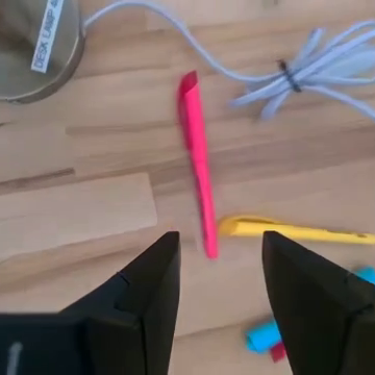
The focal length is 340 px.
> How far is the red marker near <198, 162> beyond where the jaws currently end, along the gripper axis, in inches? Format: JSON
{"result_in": 5.5}
